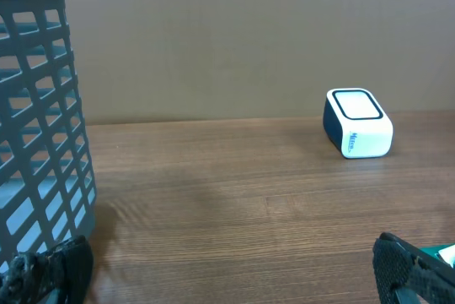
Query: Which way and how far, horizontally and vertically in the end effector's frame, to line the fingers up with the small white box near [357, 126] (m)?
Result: right by 0.201 m; down by 0.086 m
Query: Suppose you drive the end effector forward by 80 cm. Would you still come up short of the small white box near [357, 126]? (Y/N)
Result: N
